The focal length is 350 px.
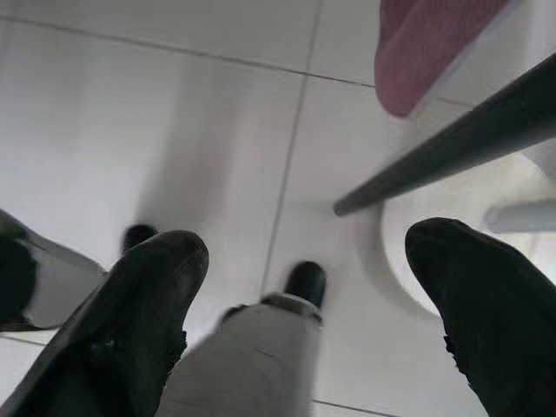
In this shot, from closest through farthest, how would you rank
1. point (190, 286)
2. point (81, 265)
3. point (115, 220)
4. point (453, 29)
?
point (190, 286) → point (453, 29) → point (81, 265) → point (115, 220)

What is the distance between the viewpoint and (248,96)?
63.7 cm

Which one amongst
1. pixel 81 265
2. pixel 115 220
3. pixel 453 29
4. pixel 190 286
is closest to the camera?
pixel 190 286

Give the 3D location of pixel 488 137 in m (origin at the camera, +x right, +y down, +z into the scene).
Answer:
(0.092, -0.028, 0.153)

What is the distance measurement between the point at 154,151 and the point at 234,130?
146 mm

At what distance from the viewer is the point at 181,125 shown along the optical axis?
62.7cm

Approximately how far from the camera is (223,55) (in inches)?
25.31

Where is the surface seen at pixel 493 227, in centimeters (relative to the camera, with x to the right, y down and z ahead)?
(33.2, 4.0, 54.2)

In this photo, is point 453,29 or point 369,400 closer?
point 453,29

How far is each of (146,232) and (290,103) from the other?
0.342 m

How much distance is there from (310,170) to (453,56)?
1.543 ft

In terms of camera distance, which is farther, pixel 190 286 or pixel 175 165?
pixel 175 165

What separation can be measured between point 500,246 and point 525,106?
83 mm

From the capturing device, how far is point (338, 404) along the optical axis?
58.4 centimetres

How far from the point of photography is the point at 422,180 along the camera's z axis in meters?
0.223

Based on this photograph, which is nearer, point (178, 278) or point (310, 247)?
point (178, 278)

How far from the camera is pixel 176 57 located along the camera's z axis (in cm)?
64.5

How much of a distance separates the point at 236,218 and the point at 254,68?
0.277 meters

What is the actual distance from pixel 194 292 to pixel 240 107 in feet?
1.885

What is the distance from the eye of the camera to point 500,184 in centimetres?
55.3

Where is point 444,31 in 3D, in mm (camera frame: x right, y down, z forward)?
(72, -74, 152)

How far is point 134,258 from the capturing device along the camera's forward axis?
75 millimetres

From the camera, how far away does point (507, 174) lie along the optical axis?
0.557 m
